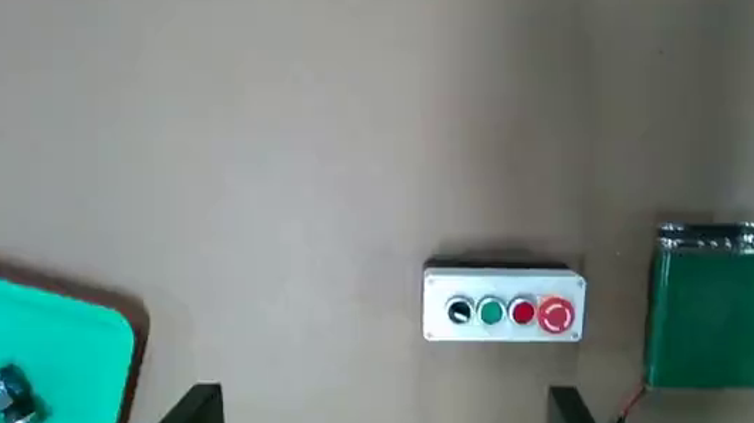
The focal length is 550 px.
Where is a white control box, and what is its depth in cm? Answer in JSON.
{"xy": [470, 304], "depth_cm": 57.4}
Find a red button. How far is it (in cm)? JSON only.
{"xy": [555, 311], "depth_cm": 56.6}
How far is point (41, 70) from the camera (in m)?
0.600
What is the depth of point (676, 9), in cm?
60.4
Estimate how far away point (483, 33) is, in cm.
60.4
